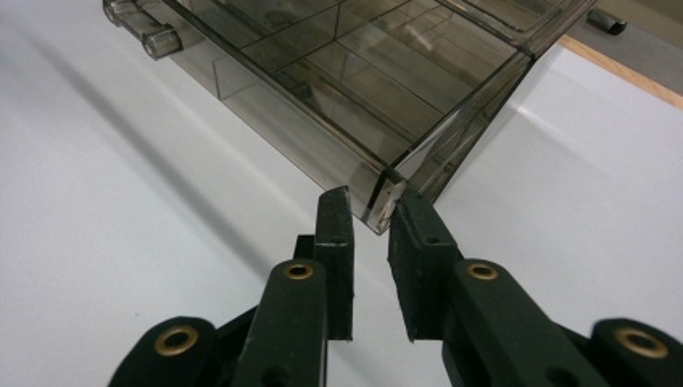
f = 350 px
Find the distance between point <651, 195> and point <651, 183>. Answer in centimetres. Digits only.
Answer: 1.4
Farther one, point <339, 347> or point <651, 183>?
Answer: point <651, 183>
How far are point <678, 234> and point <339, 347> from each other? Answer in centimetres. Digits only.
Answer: 23.3
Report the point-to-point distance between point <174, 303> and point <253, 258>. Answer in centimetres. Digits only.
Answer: 4.0
